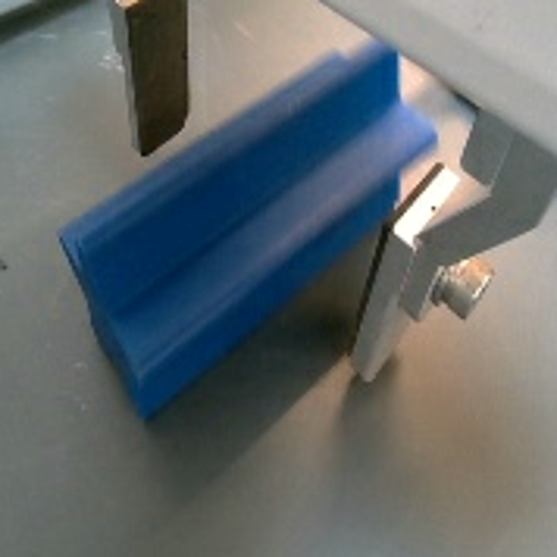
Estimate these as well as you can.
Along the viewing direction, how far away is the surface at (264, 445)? 0.125 m
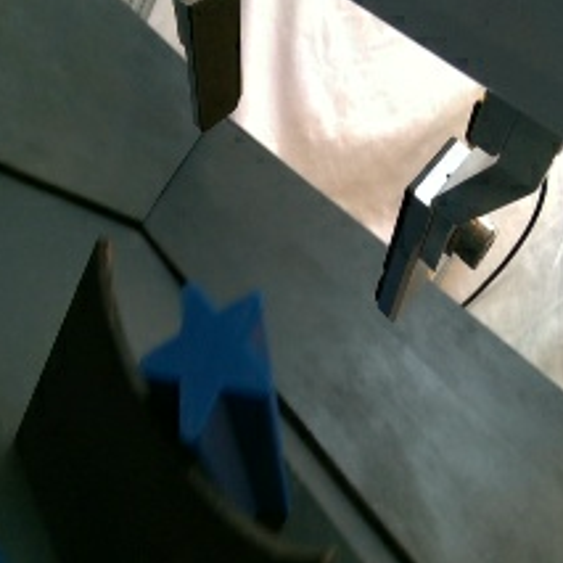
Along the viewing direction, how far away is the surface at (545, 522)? 0.314 m
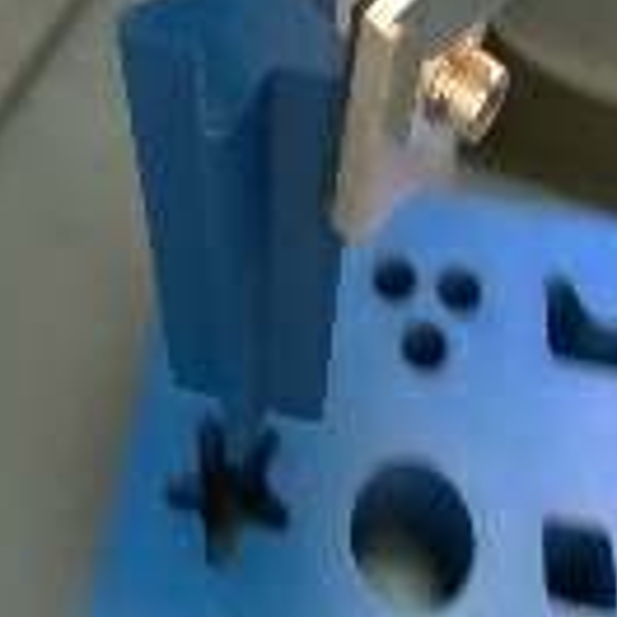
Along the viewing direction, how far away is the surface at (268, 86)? 0.123 m
